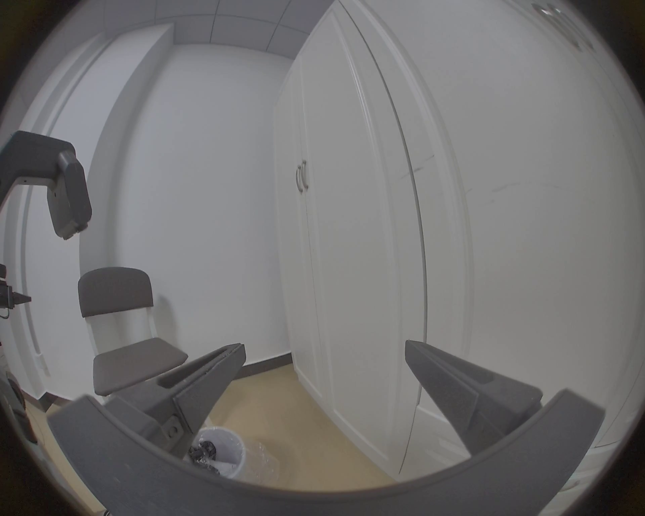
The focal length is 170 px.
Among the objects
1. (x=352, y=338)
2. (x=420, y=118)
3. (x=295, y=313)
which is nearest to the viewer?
(x=420, y=118)

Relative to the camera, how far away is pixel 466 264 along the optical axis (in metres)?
0.198

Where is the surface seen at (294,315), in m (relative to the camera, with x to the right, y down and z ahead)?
(-0.140, 0.280, 0.835)

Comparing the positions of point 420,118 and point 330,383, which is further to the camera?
point 330,383

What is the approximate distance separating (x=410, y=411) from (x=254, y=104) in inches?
73.92

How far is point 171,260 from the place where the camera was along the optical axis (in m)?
0.816

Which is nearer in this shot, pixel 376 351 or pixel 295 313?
pixel 376 351

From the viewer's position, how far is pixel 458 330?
20.9 cm

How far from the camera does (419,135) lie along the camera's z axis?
0.740 feet

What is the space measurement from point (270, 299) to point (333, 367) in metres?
0.694

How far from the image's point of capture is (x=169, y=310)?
2.604 feet

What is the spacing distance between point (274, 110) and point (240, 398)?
1750 millimetres

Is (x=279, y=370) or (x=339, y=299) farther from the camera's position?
(x=279, y=370)

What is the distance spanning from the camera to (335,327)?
0.512m

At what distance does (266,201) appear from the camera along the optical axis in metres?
1.120

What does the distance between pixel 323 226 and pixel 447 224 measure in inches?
14.03

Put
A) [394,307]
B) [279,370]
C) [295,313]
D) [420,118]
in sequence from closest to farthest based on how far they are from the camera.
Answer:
[420,118] → [394,307] → [295,313] → [279,370]

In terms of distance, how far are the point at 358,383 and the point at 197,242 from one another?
1.068 metres

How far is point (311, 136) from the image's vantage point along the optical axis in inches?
20.84

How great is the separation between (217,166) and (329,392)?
1.381m

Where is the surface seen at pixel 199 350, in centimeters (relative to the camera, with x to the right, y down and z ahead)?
(-75.6, 56.0, 86.4)

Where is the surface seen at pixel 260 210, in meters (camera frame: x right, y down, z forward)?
(-0.412, -0.324, 1.097)

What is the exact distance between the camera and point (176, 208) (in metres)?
0.830
